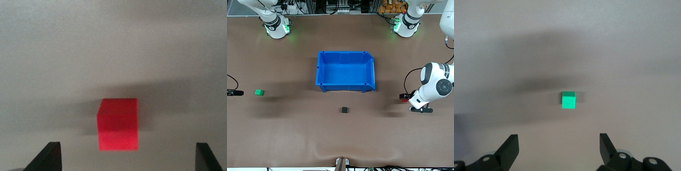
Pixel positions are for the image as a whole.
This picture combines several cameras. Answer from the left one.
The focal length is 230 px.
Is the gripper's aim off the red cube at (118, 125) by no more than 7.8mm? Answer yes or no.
No
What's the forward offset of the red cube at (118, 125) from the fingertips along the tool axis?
1.0in
